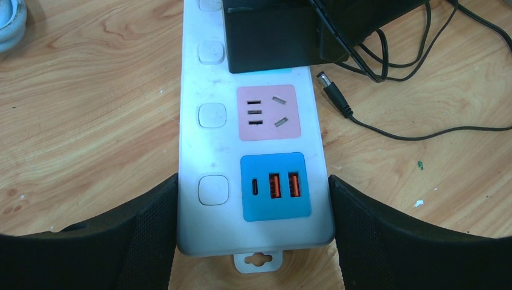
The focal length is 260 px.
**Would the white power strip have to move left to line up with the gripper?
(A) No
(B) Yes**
(A)

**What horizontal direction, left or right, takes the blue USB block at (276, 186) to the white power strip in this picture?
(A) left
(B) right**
(A)

